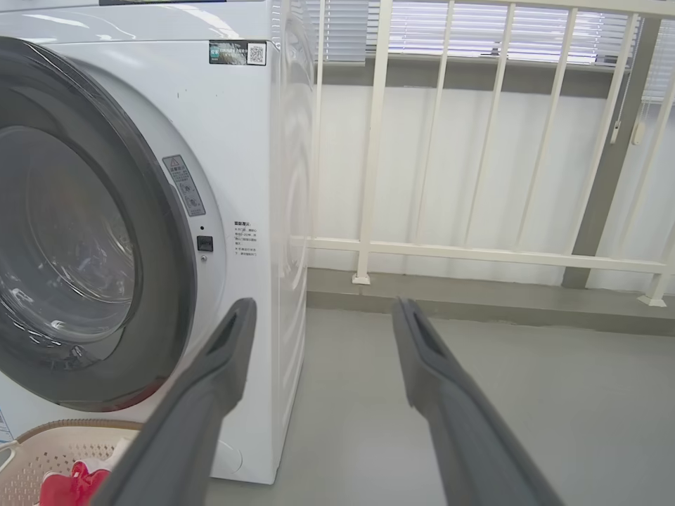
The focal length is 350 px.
point column 293, row 276 z distance from camera: 68 cm.
point column 637, row 374 distance from point column 106, row 130: 145 cm.
depth reading for point column 547, row 290: 152 cm.
